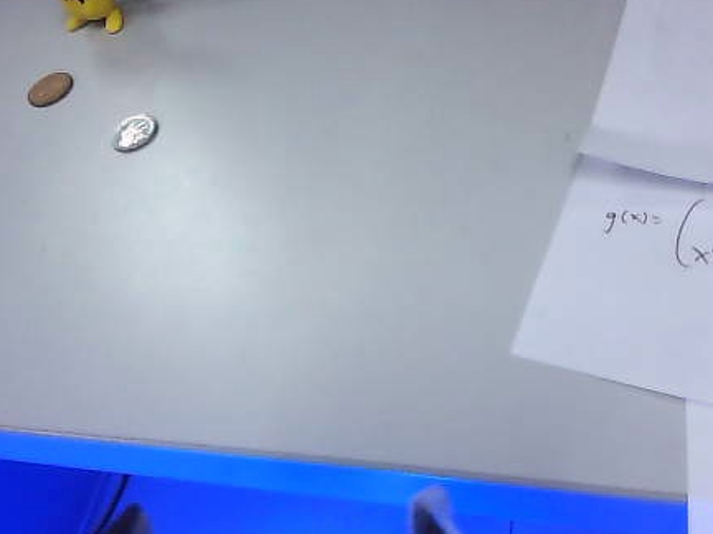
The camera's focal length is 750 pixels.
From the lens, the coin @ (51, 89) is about 12.5 in away.
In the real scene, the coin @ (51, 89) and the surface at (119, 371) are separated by 6.2 in, point to point.
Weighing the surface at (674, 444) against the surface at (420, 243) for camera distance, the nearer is the surface at (674, 444).
